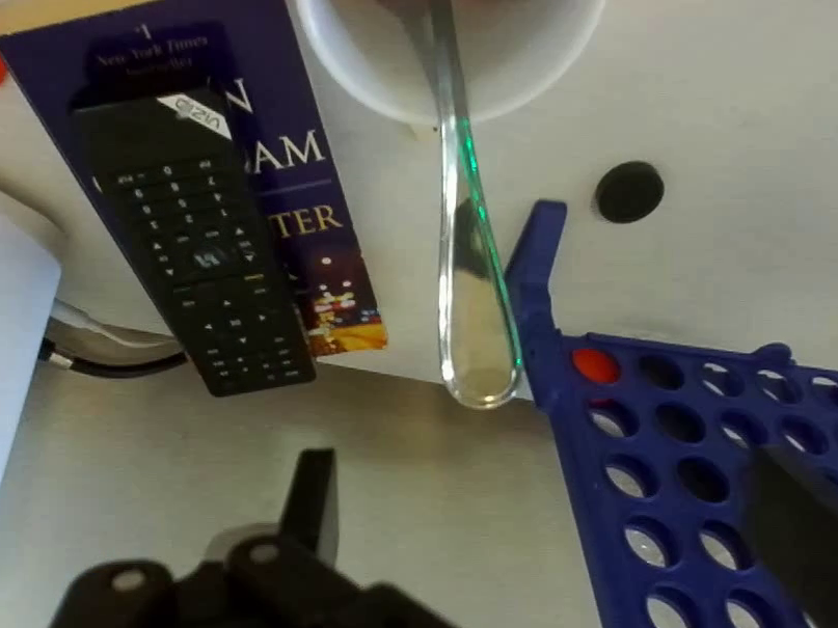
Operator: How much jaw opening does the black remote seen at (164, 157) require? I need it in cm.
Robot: It's about 5.9 centimeters across.
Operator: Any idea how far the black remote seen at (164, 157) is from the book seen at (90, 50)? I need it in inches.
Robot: Close to 1.7 inches.
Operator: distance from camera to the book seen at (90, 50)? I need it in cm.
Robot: Close to 26.7 centimeters.
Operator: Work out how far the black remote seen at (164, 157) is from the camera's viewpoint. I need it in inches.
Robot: Approximately 10.7 inches.
